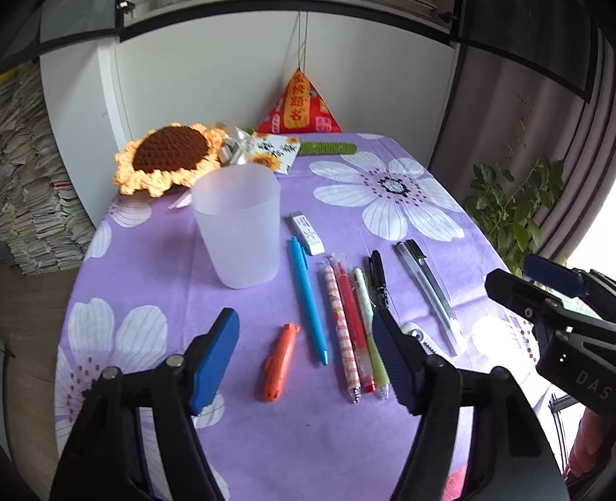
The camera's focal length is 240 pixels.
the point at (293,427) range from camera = 5.8in
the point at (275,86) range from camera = 21.8in
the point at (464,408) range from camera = 5.9in
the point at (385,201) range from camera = 13.4in
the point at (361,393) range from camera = 6.6in
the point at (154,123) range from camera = 20.6in
